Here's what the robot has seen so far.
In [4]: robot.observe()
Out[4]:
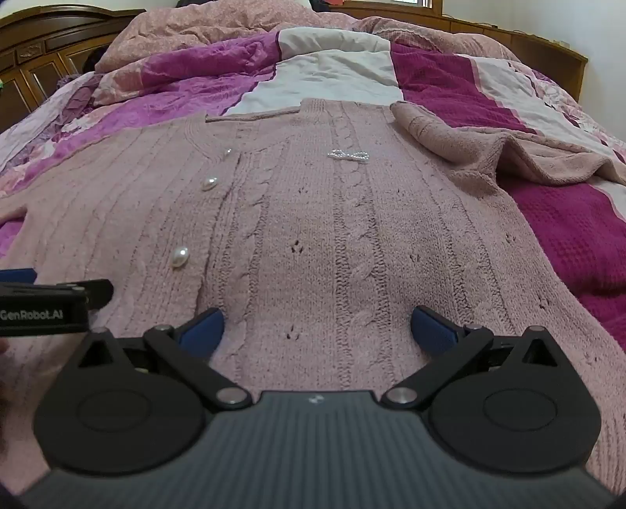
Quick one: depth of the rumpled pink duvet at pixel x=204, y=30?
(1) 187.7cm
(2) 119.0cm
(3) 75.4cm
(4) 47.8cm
(3) 75.4cm
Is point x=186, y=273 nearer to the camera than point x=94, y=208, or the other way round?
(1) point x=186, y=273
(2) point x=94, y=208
(1) point x=186, y=273
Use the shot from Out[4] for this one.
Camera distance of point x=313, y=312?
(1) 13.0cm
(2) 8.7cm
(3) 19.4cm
(1) 13.0cm
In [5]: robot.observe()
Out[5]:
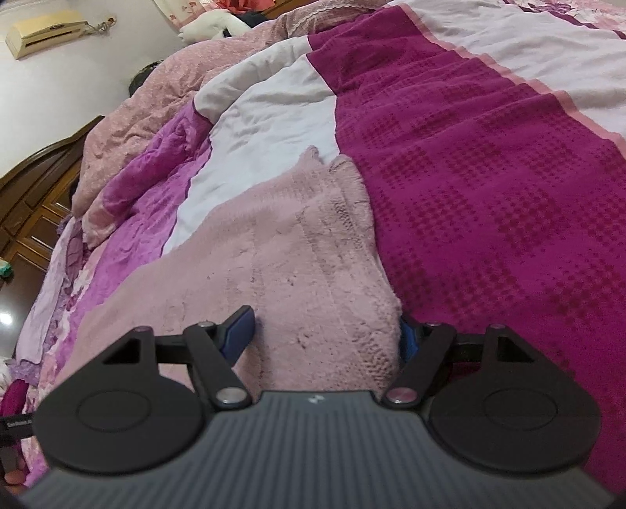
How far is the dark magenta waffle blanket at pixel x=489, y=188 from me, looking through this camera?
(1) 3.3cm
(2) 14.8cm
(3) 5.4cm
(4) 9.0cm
(2) 14.8cm
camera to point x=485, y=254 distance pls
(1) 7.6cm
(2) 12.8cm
(2) 12.8cm
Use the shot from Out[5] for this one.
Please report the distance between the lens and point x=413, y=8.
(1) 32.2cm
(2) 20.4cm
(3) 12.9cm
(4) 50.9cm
(1) 32.2cm
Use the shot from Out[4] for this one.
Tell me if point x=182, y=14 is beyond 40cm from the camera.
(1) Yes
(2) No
(1) Yes
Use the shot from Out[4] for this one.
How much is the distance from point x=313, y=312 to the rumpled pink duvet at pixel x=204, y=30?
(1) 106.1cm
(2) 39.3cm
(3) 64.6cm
(1) 106.1cm
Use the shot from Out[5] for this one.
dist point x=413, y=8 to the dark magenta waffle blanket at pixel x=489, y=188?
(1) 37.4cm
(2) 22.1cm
(1) 37.4cm
